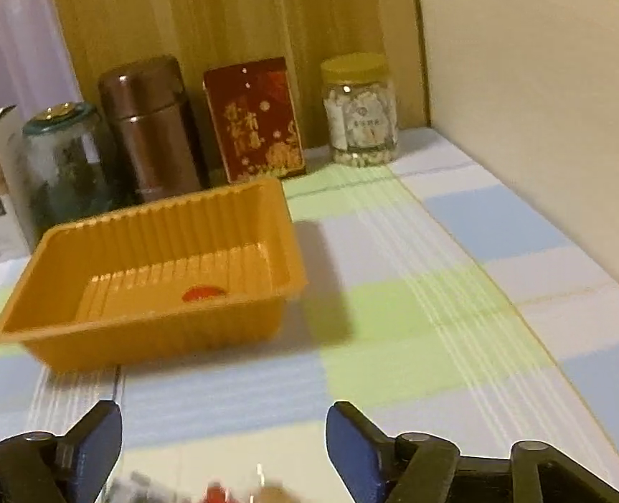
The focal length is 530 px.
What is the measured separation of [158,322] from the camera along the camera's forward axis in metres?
0.406

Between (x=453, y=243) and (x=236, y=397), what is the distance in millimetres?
279

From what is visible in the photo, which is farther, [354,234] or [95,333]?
[354,234]

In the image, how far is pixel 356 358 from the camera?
0.422 meters

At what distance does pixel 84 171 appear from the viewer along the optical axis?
64.2 cm

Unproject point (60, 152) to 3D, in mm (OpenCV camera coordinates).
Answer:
(-310, -130, 618)

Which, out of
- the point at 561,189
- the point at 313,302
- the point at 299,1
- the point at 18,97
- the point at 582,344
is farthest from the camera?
the point at 18,97

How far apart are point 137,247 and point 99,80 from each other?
0.771 ft

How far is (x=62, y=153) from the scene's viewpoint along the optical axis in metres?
0.618

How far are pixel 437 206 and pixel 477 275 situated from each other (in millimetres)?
145

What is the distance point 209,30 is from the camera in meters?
0.693

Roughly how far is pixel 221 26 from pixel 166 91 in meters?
0.140

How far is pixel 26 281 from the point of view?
47.1 centimetres

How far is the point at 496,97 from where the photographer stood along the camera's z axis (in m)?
0.619

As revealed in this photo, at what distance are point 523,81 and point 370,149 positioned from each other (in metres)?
0.239

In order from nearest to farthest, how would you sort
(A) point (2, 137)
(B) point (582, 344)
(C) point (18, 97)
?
(B) point (582, 344)
(A) point (2, 137)
(C) point (18, 97)

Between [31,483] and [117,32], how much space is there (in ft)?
2.354

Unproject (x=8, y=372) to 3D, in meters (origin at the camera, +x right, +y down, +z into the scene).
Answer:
(-0.287, 0.116, 0.447)

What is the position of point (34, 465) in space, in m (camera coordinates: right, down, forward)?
(-0.045, 0.035, 0.075)

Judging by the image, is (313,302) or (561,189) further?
(561,189)

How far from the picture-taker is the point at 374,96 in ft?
2.254

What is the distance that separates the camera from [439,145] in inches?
30.12

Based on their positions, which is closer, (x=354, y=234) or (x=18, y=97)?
(x=354, y=234)
